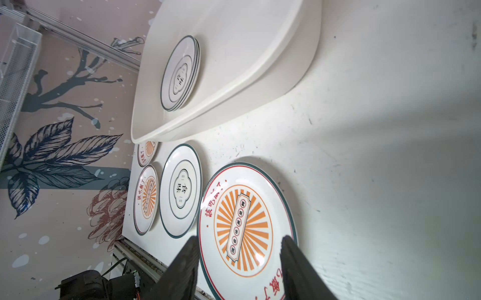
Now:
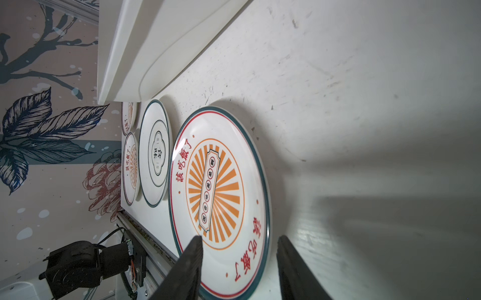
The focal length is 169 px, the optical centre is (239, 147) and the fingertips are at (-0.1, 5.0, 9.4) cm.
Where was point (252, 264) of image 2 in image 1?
[281, 286]
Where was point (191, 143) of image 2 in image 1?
[222, 185]
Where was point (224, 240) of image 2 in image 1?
[253, 269]
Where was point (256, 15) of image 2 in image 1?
[282, 107]
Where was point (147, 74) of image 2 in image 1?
[183, 125]
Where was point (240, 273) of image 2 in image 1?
[270, 295]
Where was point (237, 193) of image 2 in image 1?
[266, 230]
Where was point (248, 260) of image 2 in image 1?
[277, 284]
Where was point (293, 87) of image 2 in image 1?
[310, 161]
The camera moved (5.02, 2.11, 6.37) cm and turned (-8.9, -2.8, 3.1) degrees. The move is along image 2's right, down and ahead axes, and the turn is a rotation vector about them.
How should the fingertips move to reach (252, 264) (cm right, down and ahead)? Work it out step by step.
In image 1: (281, 286)
Lens distortion: small
Without the rotation = (281, 286) rotated by (8.9, 2.8, -3.1) degrees = (291, 246)
Disparity in x = 291 − 252 = 39 px
Pixels from centre = 291 − 239 = 52 px
Depth = (focal length × move right − pixels from centre × move ahead) / disparity = (169 × 5.02 − 52 × 6.37) / 39 = (848.38 − 331.24) / 39 = 517.14 / 39 = 13.3 cm
Right of the camera ≈ 1.1 cm
Down from the camera ≈ 8.6 cm
From the fingertips = (right, down, depth) − fingertips = (1.1, 8.6, 13.3) − (-0.1, 5.0, 9.4) = (1.2, 3.6, 3.9) cm
Between the fingers? no
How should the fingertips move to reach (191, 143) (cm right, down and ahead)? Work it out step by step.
In image 1: (222, 185)
Lens distortion: small
Without the rotation = (222, 185) rotated by (8.9, 2.8, -3.1) degrees = (232, 159)
Disparity in x = 232 − 191 = 41 px
Pixels from centre = 232 − 239 = -7 px
Depth = (focal length × move right − pixels from centre × move ahead) / disparity = (169 × 5.02 − (-7) × 6.37) / 41 = (848.38 − (-44.59)) / 41 = 892.97 / 41 = 21.8 cm
Right of the camera = (x − centre x) × depth / focal length = (191 − 239) × 21.8 / 169 = -6.2 cm
Down from the camera = (y − centre y) × depth / focal length = (143 − 147) × 21.8 / 169 = -0.5 cm
From the fingertips = (right, down, depth) − fingertips = (-6.2, -0.5, 21.8) − (-0.1, 5.0, 9.4) = (-6.1, -5.5, 12.4) cm
Between the fingers? no
